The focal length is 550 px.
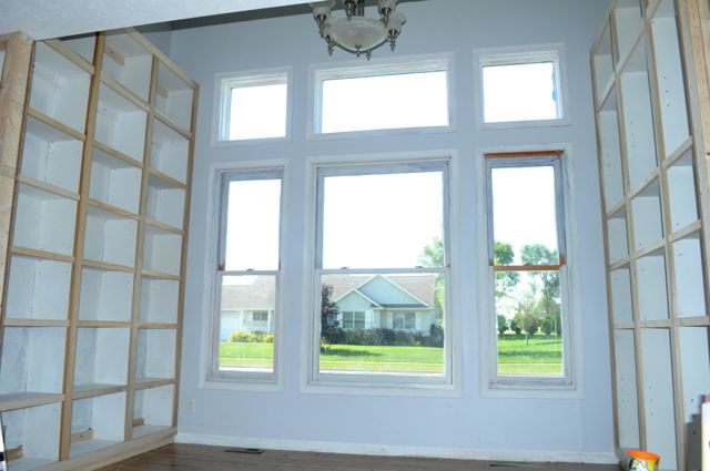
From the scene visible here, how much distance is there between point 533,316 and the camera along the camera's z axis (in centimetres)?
428

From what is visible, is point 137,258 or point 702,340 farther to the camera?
point 137,258

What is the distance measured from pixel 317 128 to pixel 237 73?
940 mm

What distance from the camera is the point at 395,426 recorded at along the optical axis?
13.9 ft

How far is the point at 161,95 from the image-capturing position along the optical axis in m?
5.00

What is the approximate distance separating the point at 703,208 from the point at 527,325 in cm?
210

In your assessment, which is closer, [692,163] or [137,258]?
[692,163]

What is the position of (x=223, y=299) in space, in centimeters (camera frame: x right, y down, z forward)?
(-115, 56, 481)

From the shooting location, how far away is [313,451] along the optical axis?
4.30m

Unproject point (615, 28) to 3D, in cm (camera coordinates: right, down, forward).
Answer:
(174, -139, 368)

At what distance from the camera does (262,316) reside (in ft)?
15.4

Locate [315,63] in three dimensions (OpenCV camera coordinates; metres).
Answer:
(-0.35, -1.53, 4.88)

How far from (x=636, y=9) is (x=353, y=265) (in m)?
2.74

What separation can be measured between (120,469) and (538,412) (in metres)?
2.98

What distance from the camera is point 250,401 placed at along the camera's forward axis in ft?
14.8

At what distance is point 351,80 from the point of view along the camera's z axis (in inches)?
193

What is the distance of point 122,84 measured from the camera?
4383 millimetres

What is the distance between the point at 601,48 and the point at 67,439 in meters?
4.61

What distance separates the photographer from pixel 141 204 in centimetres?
425

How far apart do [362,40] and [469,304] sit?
6.97 ft
